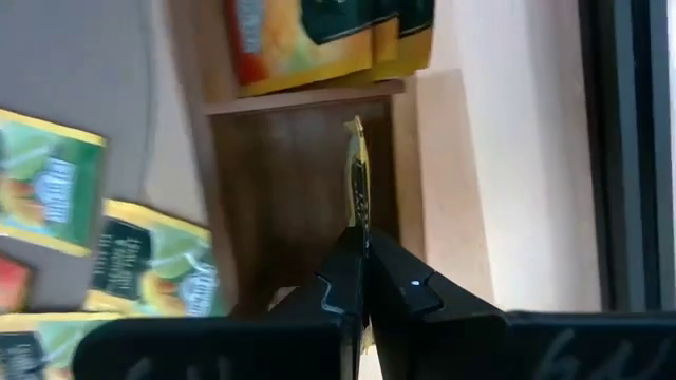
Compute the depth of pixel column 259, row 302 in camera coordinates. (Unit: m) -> 0.141
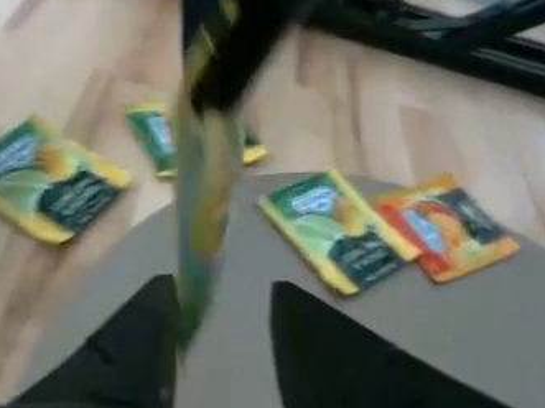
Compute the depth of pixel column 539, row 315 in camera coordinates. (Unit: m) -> 0.331
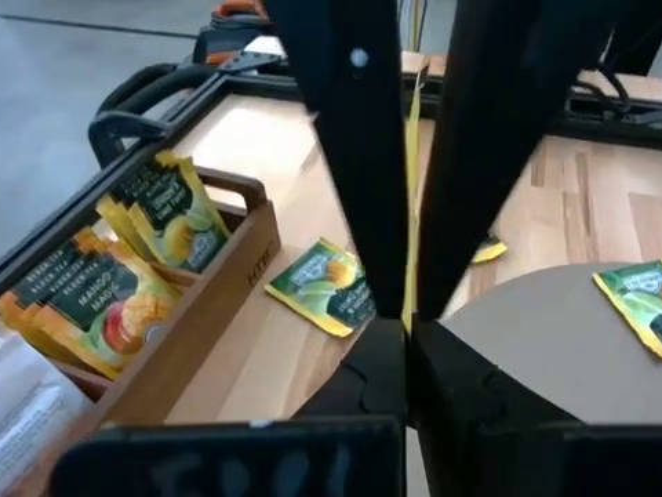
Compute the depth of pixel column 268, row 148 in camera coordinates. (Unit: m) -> 0.467
